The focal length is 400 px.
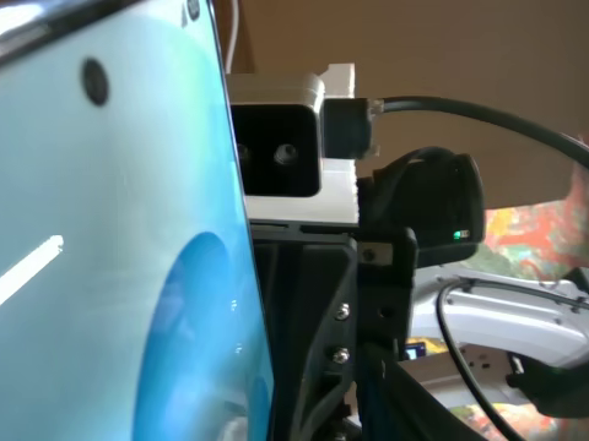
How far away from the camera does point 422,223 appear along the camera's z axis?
0.759 feet

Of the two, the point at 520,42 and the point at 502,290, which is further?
the point at 520,42

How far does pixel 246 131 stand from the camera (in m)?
0.142

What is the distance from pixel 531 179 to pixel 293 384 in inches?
38.00

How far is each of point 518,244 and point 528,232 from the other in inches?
3.94

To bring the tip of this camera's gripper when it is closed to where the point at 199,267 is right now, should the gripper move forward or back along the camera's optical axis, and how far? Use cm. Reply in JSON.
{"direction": "back", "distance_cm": 2.6}

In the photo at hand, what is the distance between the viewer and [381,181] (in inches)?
9.55

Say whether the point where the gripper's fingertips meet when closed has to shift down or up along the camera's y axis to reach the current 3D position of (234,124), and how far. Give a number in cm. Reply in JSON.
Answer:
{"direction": "up", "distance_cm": 6.8}

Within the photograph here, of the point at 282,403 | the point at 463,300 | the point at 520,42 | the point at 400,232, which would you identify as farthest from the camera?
the point at 520,42

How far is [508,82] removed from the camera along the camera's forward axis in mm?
808

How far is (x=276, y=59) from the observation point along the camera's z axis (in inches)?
31.30

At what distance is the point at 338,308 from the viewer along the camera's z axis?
0.144 meters

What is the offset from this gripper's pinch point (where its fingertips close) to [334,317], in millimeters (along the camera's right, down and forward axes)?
(18, 1, 48)

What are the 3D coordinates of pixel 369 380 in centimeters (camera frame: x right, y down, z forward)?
(1.5, 3.3, 8.1)

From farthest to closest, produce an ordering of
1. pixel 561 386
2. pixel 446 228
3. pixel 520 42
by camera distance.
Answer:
1. pixel 520 42
2. pixel 561 386
3. pixel 446 228

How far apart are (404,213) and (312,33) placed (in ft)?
2.118

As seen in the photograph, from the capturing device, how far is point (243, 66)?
2.412ft

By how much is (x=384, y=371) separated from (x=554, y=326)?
1.021ft

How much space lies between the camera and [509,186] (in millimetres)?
917

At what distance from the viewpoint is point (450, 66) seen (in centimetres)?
79.4

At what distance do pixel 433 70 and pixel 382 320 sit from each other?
0.746 m

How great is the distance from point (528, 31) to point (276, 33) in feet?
1.576

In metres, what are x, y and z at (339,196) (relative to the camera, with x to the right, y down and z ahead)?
(0.019, -0.010, 0.167)

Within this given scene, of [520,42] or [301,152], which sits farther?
[520,42]

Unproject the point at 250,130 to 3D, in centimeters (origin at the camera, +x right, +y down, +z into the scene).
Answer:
(-1.6, -3.2, 14.1)

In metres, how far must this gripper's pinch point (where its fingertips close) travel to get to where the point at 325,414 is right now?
0.060

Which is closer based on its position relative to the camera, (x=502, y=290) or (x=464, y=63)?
(x=502, y=290)
